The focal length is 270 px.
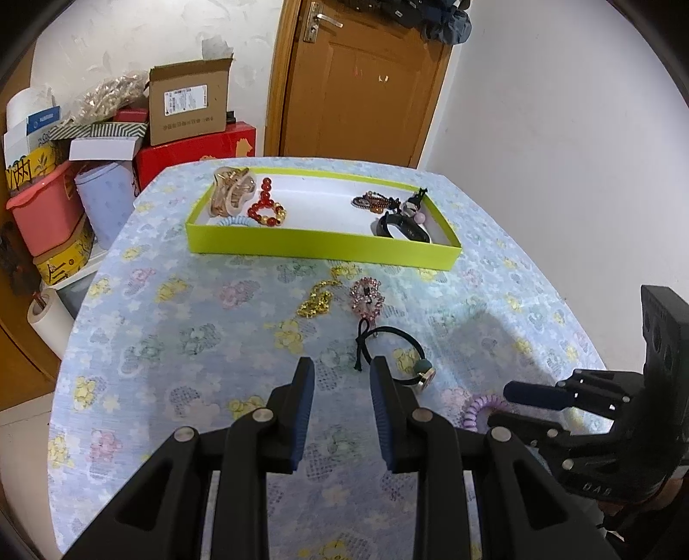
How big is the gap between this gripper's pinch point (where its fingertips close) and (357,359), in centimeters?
5.1

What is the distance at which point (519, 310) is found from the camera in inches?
10.00

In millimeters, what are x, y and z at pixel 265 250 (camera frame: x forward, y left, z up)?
(236, 69, 41)

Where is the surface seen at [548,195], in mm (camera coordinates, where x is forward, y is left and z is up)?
(866, -951, 456)

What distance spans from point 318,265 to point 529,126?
1297 mm

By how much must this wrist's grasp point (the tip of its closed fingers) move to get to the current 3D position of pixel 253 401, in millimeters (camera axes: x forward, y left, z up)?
(18, 54, -31)

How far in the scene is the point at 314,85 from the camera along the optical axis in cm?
77.3

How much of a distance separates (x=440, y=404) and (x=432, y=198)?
36.5 cm

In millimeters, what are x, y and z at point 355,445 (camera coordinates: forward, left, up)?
(140, -9, -89)

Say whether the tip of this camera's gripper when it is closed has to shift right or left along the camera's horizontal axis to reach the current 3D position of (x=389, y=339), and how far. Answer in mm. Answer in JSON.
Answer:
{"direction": "right", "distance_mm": 38}

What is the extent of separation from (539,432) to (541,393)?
0.128 ft

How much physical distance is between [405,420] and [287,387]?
45 millimetres

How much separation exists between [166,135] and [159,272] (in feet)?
2.140

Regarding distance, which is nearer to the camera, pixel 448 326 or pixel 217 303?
pixel 217 303

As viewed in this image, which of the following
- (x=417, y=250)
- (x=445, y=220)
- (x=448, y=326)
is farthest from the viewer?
(x=445, y=220)

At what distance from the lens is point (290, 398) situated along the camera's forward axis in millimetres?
86

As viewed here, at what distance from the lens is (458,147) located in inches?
46.89

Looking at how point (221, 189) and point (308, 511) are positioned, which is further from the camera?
point (221, 189)

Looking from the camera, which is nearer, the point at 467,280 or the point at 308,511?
the point at 308,511

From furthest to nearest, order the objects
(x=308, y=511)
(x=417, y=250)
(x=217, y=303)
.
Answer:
(x=417, y=250), (x=217, y=303), (x=308, y=511)

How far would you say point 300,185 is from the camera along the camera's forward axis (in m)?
0.338

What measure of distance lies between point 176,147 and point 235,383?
769 mm

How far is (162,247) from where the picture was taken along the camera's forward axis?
227mm

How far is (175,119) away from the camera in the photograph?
52.4 cm

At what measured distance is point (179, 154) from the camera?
599mm

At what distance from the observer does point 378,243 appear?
9.45 inches

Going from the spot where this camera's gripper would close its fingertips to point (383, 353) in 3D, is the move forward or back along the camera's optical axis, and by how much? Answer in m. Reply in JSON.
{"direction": "forward", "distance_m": 0.059}
